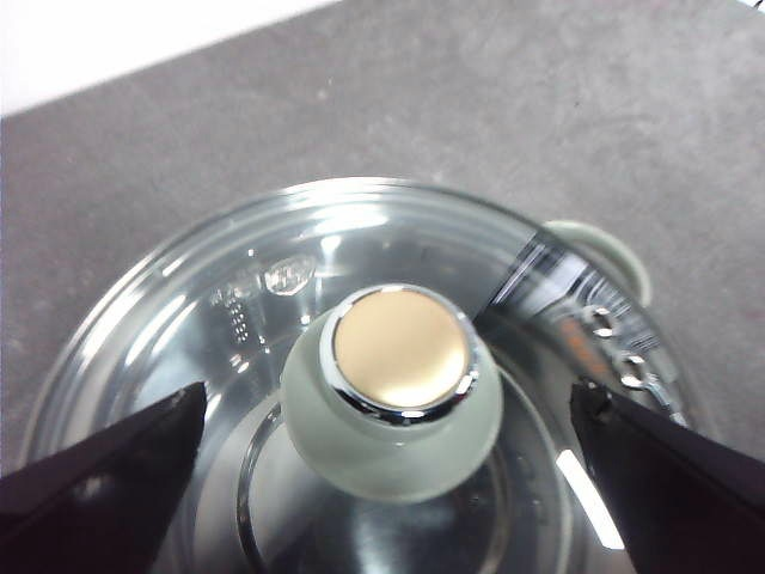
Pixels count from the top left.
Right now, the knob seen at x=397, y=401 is 2.0 centimeters from the gripper tips.
